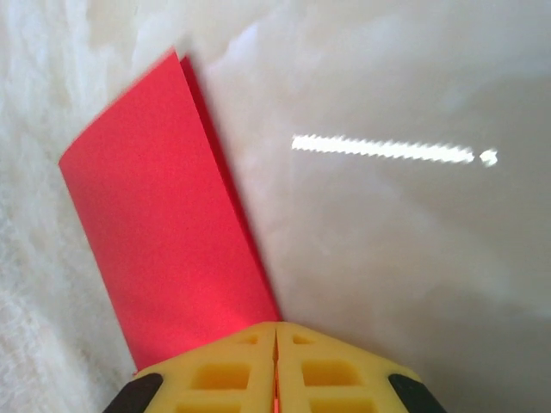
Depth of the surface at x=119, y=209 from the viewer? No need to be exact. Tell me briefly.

Somewhere near 5 inches.

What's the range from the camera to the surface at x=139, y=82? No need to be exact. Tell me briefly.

About 4 inches.

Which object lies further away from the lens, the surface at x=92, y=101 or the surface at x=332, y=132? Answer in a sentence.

I'd go with the surface at x=92, y=101.

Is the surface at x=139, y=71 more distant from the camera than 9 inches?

No.

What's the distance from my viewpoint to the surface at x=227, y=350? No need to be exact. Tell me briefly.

Approximately 3 inches.

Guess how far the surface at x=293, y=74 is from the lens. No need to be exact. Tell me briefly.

3 inches or so.

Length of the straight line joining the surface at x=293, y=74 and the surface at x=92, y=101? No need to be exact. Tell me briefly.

approx 4 inches

